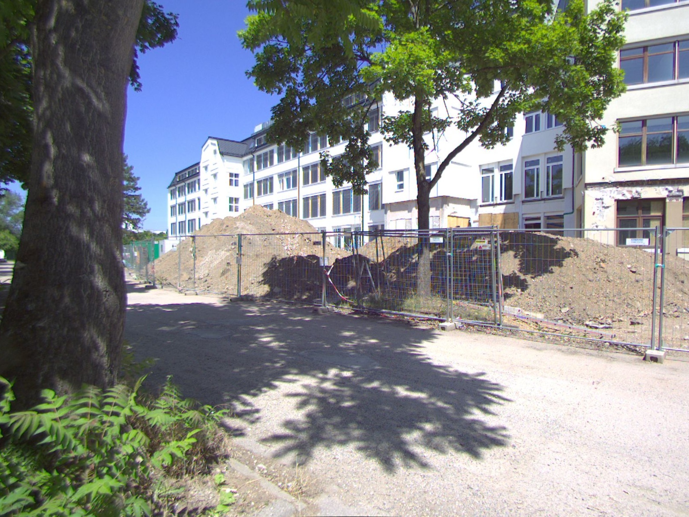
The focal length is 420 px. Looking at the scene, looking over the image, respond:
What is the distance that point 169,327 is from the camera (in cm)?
828

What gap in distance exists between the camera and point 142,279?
789 inches

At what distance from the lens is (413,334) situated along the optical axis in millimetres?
7905

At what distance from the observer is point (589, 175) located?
23.4 meters

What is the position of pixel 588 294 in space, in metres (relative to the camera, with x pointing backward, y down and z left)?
(-11.32, 0.95, -6.60)

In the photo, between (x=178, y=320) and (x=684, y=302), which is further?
(x=684, y=302)

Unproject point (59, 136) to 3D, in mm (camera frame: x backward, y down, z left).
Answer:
(-2298, -624, 1523)

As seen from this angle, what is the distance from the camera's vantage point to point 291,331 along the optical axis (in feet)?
26.3

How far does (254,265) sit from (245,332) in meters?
8.42

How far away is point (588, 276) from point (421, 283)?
511 centimetres

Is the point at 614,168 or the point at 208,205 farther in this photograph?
the point at 208,205

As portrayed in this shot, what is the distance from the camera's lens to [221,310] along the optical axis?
1045 cm

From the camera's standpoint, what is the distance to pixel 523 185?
3930 cm

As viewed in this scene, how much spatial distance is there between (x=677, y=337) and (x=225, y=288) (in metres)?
13.0

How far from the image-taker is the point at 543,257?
1276 centimetres

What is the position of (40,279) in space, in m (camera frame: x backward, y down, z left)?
(-2.19, 0.10, 1.54)

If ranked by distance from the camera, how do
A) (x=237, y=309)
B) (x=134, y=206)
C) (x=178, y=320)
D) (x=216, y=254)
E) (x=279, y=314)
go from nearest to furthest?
(x=178, y=320) < (x=279, y=314) < (x=237, y=309) < (x=216, y=254) < (x=134, y=206)

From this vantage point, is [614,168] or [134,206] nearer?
[614,168]

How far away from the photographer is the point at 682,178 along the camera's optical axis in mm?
21853

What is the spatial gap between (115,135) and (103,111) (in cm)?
20

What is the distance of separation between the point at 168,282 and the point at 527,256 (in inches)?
542

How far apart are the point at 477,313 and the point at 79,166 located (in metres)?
8.23

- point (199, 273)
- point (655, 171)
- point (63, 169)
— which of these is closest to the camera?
point (63, 169)
